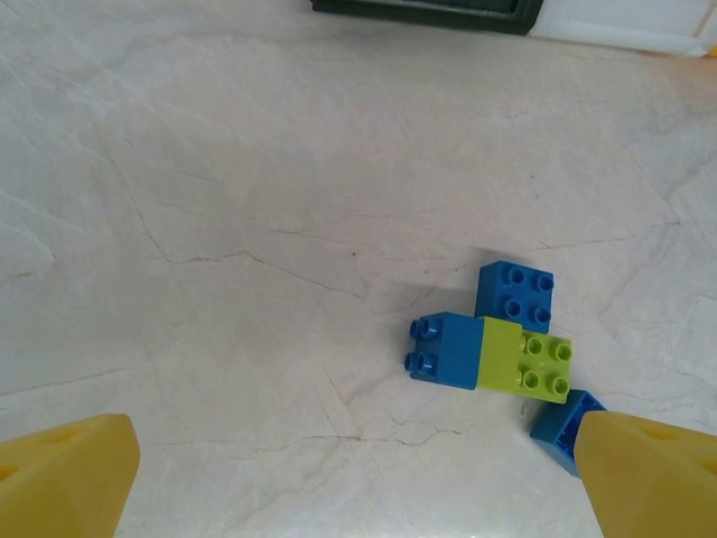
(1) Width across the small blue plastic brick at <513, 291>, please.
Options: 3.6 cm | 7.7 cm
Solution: 3.6 cm
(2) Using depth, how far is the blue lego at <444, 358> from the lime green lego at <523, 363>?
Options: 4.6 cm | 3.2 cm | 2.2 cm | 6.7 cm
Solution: 4.6 cm
